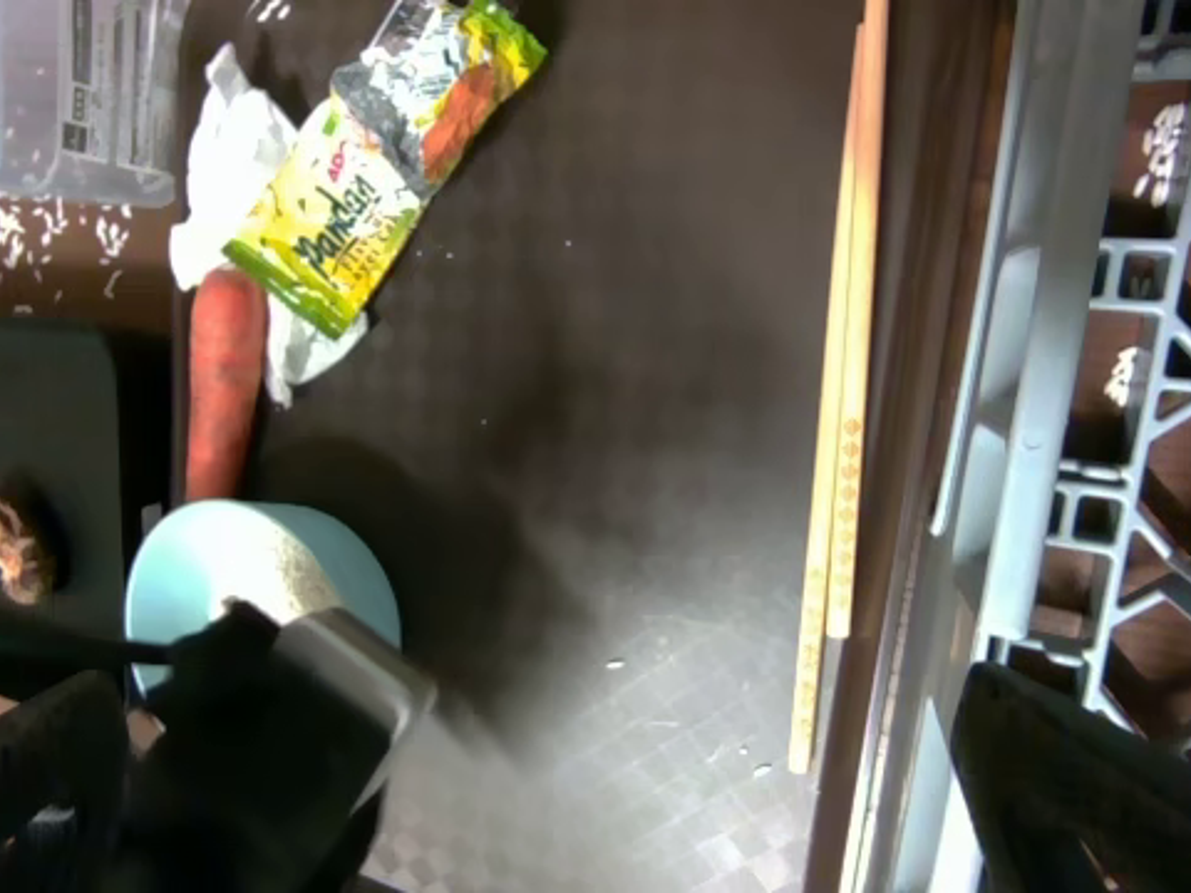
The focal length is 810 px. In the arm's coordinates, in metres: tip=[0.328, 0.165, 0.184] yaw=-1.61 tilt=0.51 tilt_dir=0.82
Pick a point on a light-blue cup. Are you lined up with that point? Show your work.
Light-blue cup: pixel (165, 599)
Going straight down, the gripper lands at: (771, 497)
Gap right in the picture ≈ -0.222 m
Gap up in the picture ≈ -0.049 m
Picture right, in the arm's axes = (cos(yaw), sin(yaw)) = (cos(-1.61), sin(-1.61)) = (-0.039, -0.999)
Picture up, in the arm's axes = (-sin(yaw), cos(yaw)) = (0.999, -0.039)
Move = gap right · picture right + gap up · picture up = -0.222 · (-0.039, -0.999) + (-0.049) · (0.999, -0.039) = (-0.040, 0.224) m
New position = tip + move = (0.328, 0.165) + (-0.040, 0.224) = (0.288, 0.389) m
Length of the move = √((-0.040)² + 0.224²) = 0.228 m
Lined up (within 0.02 m)? 0.228 ≥ 0.02, so no
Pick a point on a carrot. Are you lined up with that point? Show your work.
Carrot: pixel (231, 298)
Going straight down, the gripper lands at: (771, 497)
Gap right in the picture ≈ -0.209 m
Gap up in the picture ≈ 0.069 m
Picture right, in the arm's axes = (cos(yaw), sin(yaw)) = (cos(-1.61), sin(-1.61)) = (-0.039, -0.999)
Picture up, in the arm's axes = (-sin(yaw), cos(yaw)) = (0.999, -0.039)
Move = gap right · picture right + gap up · picture up = -0.209 · (-0.039, -0.999) + 0.069 · (0.999, -0.039) = (0.077, 0.206) m
New position = tip + move = (0.328, 0.165) + (0.077, 0.206) = (0.405, 0.371) m
Length of the move = √(0.077² + 0.206²) = 0.220 m
Lined up (within 0.02 m)? 0.220 ≥ 0.02, so no
